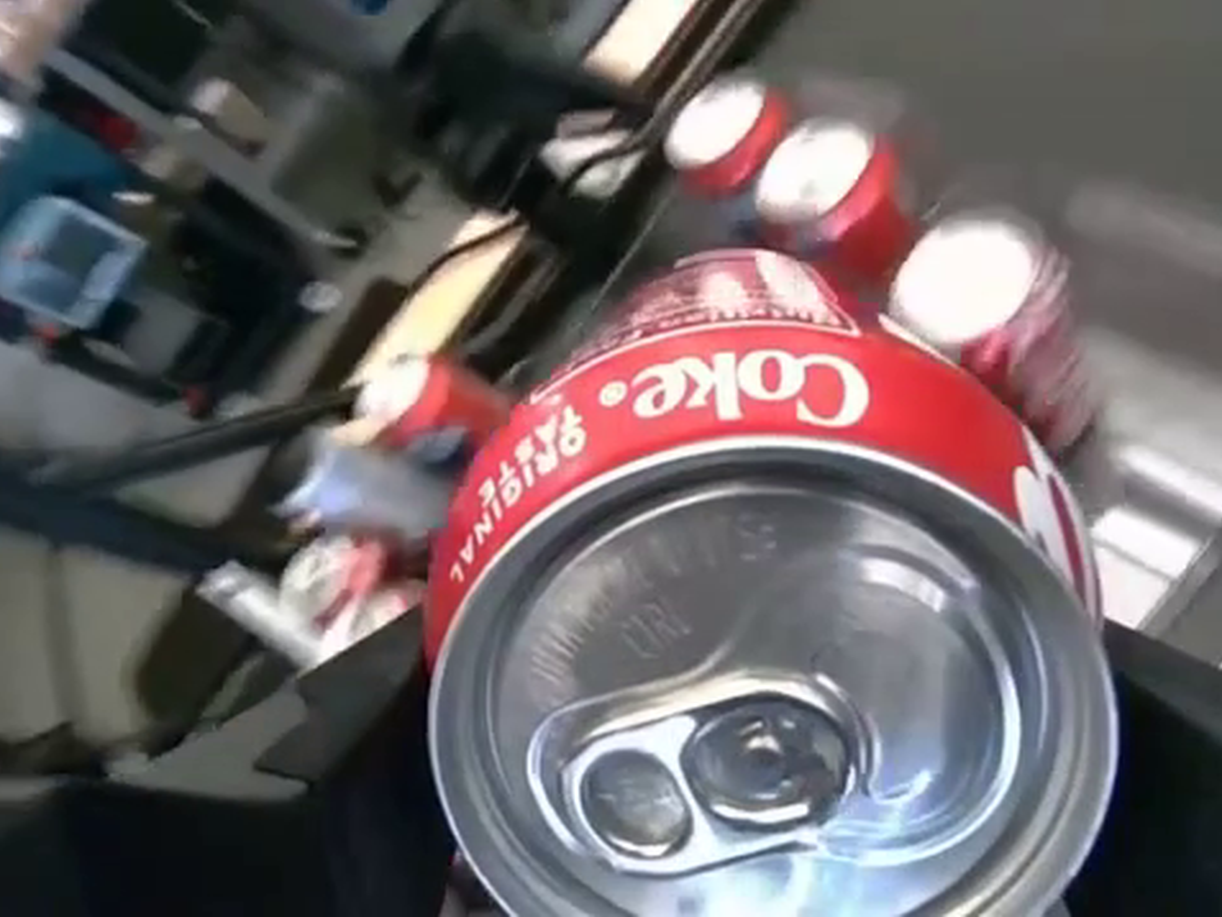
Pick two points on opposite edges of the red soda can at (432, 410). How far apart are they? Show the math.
Real size ≈ 6.4 cm
Endpoints: (415, 455), (450, 364)
Apparent size = √((450 − 415)² + (455 − 364)²) = 97 px
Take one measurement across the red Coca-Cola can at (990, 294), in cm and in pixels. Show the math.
Real size ≈ 9.4 cm
Endpoints: (922, 236), (1084, 373)
Apparent size = √((1084 − 922)² + (373 − 236)²) = 212 px
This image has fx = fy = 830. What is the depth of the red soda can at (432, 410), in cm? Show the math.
Depth = focal length × real size / apparent size = 830 × 6.4 / 97 = 54.8 cm
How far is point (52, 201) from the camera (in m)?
2.54
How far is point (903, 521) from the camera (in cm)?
6.8
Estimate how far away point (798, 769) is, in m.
0.07
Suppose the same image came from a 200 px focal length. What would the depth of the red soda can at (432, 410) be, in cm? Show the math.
Depth = focal length × real size / apparent size = 200 × 6.4 / 97 = 13.2 cm
